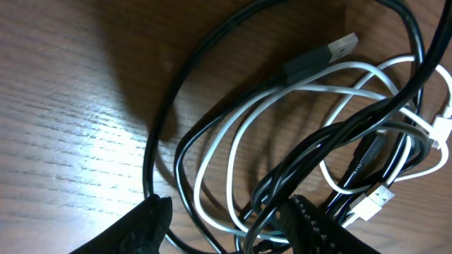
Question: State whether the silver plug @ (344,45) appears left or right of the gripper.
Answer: It's right for the silver plug @ (344,45).

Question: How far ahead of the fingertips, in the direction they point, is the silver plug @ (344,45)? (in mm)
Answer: It's 43 mm.

